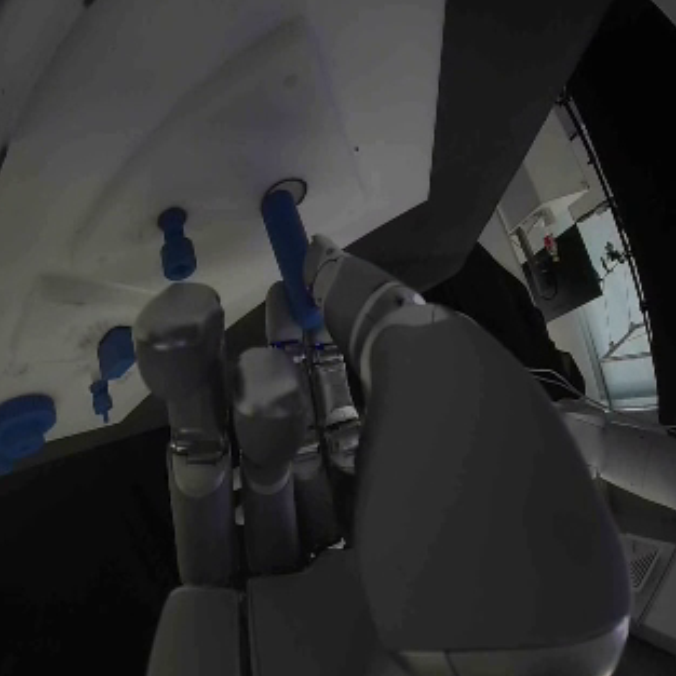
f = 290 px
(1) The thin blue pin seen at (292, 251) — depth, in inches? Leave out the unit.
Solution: 5.1
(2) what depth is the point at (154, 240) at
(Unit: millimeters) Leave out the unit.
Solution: 111
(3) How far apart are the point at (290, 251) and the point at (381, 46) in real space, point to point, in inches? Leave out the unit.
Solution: 3.1
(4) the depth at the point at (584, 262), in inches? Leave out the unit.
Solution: 41.1
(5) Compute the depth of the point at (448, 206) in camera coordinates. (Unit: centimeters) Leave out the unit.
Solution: 24.3
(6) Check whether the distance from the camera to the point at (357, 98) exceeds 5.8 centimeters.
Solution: Yes.
